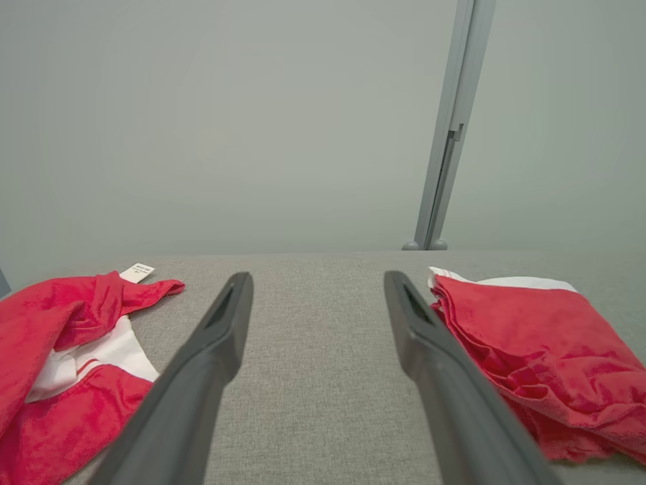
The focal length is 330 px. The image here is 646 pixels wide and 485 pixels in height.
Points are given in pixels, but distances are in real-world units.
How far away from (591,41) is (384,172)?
0.463 meters

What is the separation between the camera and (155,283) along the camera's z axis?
13.81 inches

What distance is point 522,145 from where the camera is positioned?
70.1cm

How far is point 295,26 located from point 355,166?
268 millimetres

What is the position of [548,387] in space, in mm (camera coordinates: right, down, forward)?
(120, 78, 168)

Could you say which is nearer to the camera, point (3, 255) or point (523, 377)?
point (523, 377)

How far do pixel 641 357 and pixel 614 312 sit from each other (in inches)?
2.92

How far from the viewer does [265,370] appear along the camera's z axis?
25.8 centimetres

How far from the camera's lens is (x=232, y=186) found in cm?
68.5

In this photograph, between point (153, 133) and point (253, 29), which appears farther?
point (153, 133)

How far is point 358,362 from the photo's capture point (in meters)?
0.266

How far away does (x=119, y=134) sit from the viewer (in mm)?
622

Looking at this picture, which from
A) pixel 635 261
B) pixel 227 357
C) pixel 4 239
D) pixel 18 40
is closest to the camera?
pixel 227 357

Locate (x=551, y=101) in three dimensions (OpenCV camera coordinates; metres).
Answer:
(0.465, -0.288, 0.664)

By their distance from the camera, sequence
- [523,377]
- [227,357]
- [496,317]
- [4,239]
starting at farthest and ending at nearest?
[4,239] → [496,317] → [523,377] → [227,357]

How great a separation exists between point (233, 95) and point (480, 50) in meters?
0.465

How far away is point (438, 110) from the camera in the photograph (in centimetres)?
65.5

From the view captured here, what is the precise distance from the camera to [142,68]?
578mm

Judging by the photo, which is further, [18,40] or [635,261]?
[18,40]

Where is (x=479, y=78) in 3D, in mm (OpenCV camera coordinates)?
(302, -317, 640)

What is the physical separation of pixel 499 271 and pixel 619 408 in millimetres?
253

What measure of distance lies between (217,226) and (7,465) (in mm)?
575

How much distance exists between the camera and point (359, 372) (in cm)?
25.6
